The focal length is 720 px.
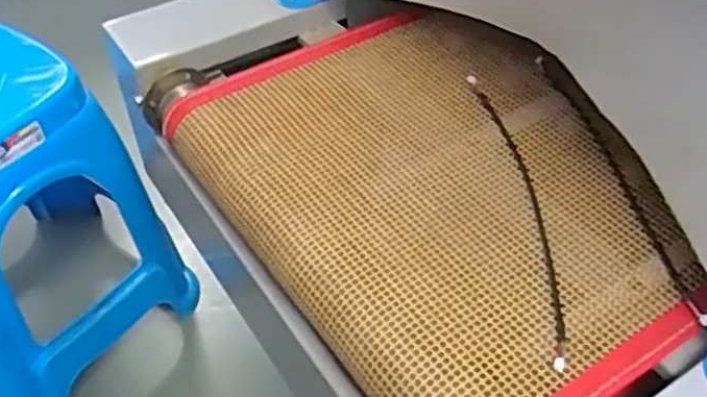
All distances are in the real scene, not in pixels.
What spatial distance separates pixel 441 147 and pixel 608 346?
0.21 metres

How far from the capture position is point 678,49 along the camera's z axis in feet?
1.42

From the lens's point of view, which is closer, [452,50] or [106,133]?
[452,50]

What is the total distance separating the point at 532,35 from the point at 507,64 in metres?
0.06

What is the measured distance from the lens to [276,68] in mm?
640

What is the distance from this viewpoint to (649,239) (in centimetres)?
49.2

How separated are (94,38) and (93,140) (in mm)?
1156

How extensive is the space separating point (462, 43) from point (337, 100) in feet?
0.40

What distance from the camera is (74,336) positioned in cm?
100.1

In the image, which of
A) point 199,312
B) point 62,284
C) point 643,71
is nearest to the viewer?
point 643,71

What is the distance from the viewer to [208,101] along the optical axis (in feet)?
2.02

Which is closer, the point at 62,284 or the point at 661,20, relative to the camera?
the point at 661,20

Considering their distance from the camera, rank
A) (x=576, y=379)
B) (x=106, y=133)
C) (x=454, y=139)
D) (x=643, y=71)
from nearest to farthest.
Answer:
1. (x=576, y=379)
2. (x=643, y=71)
3. (x=454, y=139)
4. (x=106, y=133)

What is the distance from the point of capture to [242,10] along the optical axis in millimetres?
672

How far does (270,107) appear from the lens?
61.1 cm

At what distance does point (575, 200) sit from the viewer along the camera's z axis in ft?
1.70

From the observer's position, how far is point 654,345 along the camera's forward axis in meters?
0.43

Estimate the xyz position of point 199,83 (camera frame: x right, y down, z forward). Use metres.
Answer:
(-0.134, -0.100, 0.628)

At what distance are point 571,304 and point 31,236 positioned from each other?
1.11 metres

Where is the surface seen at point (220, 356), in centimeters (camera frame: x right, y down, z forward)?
(-21.4, 25.5, 115.7)

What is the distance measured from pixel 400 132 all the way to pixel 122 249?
830 mm

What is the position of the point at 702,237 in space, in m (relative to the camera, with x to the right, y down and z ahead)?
(0.206, 0.023, 0.426)

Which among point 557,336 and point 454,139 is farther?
point 454,139
